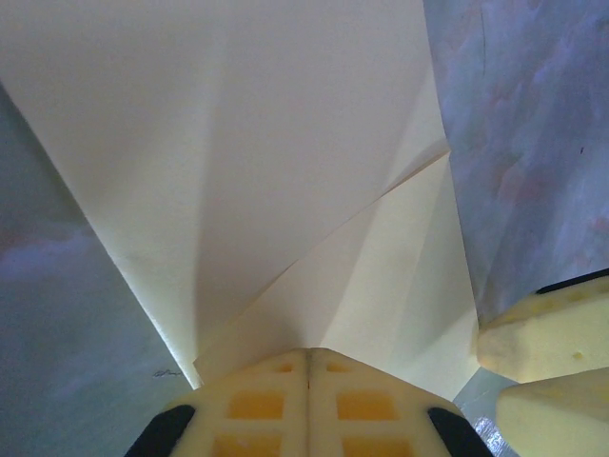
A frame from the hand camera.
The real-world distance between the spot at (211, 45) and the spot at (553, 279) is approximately 21 centimeters.
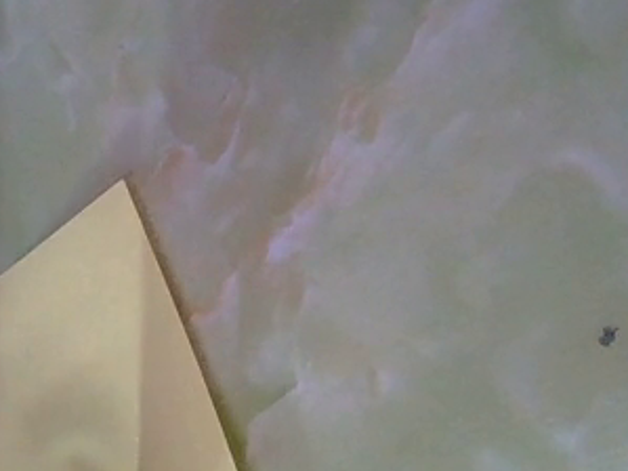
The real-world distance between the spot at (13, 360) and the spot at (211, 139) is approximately 10 centimeters.
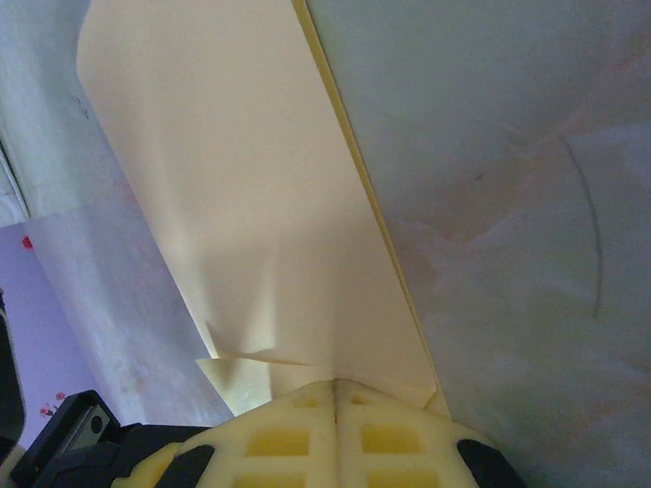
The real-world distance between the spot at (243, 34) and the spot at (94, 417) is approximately 15 centimeters.
